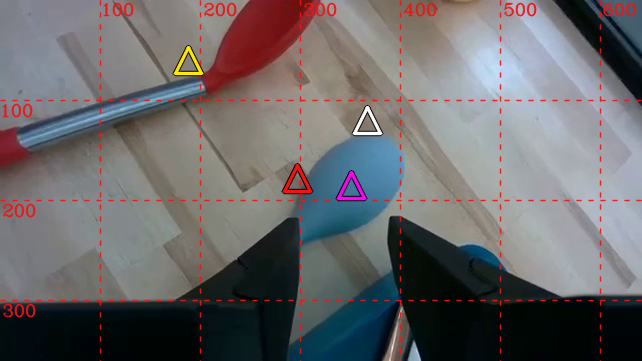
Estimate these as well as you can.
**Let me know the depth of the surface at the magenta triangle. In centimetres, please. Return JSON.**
{"result_cm": 22.0}

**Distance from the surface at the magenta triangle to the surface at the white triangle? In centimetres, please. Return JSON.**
{"result_cm": 5.7}

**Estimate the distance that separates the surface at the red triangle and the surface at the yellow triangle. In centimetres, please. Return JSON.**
{"result_cm": 11.4}

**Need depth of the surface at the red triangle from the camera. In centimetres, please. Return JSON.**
{"result_cm": 22.5}

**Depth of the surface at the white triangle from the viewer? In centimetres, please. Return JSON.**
{"result_cm": 24.8}

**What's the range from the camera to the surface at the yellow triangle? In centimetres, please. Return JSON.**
{"result_cm": 22.9}

